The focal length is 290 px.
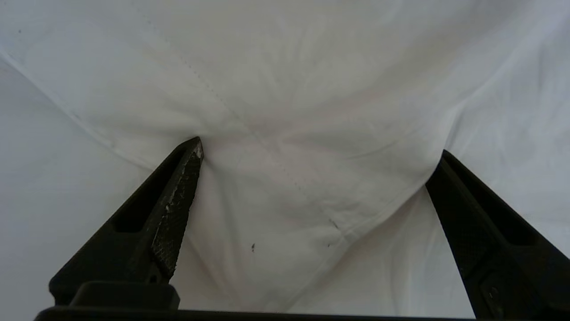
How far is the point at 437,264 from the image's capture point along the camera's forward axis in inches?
4.89

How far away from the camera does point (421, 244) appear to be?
0.124 metres

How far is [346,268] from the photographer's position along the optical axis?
123mm

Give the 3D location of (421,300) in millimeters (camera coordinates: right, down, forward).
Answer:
(60, 60, 126)

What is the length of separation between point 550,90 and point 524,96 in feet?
0.033

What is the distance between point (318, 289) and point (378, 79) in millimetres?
90

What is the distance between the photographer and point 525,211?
0.121m

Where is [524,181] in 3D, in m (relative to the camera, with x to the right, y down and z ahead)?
(0.102, 0.007, 0.121)

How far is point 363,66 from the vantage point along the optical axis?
113mm

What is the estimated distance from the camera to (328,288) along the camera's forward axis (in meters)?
0.124

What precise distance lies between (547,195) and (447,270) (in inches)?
2.05

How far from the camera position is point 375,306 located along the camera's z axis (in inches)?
4.95

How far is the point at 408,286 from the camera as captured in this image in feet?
0.410

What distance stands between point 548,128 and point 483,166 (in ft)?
0.104
